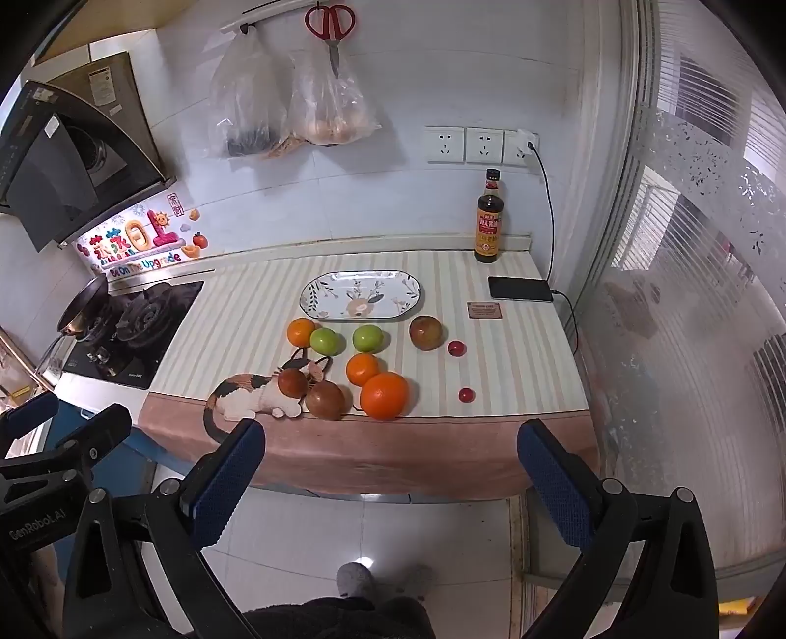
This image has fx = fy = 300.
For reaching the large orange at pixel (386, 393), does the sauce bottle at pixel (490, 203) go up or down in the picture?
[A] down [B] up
[A]
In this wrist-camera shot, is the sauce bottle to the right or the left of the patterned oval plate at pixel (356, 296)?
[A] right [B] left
[A]
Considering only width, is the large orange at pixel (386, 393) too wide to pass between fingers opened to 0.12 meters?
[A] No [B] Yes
[A]
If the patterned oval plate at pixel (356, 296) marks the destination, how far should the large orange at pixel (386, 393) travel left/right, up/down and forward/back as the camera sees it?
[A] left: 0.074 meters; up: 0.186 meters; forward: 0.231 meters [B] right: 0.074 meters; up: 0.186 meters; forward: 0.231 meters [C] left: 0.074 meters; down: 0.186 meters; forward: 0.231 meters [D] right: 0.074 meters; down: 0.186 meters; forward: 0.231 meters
[A]
